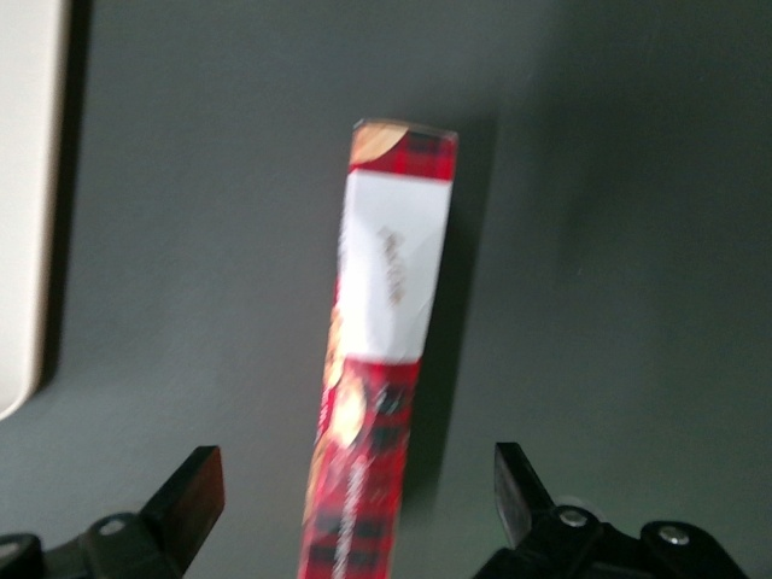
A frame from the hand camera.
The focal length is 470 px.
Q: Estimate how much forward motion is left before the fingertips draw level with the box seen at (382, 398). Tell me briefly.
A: 0.060m ahead.
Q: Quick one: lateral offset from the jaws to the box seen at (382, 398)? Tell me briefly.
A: Approximately 0.009m right.
